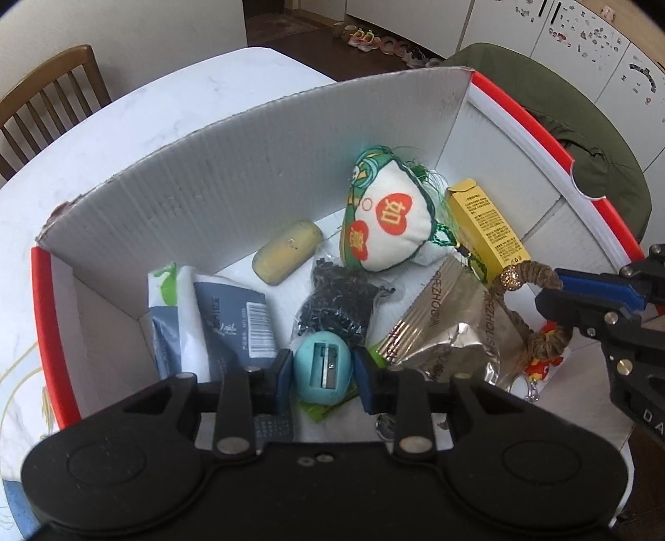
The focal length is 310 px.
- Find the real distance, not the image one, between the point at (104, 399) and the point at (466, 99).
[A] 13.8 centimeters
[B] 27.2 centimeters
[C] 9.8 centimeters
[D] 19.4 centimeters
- [B]
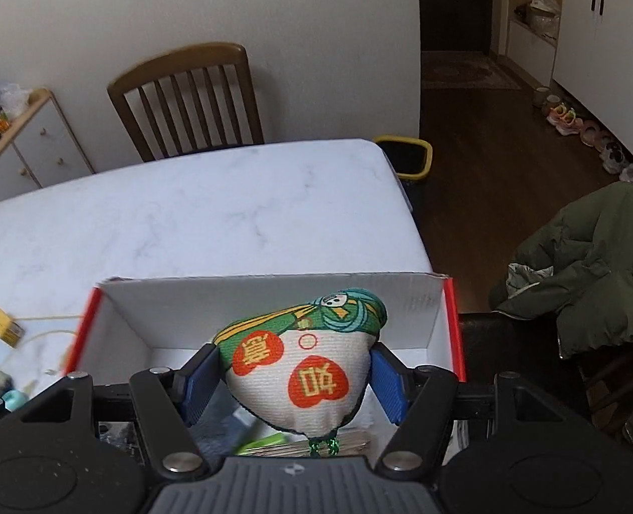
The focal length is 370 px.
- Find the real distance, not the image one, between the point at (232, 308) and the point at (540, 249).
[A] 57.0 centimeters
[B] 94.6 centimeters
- [A]
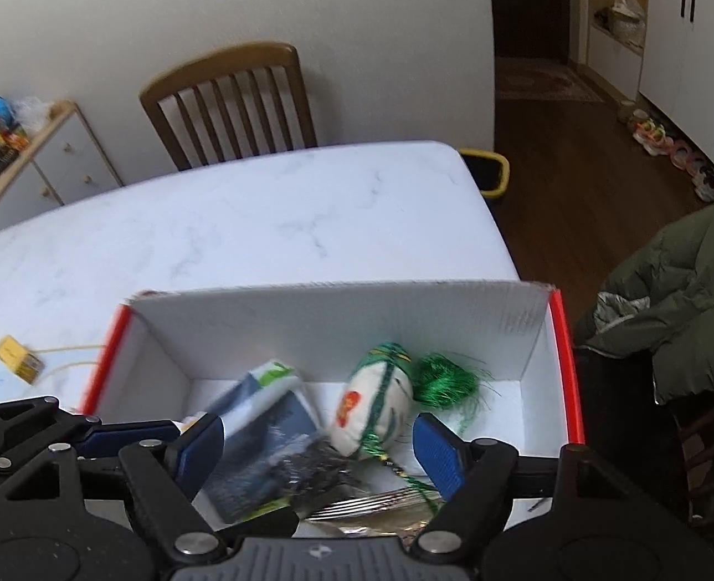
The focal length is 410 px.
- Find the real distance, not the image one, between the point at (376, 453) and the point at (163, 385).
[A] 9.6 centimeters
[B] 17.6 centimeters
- [B]
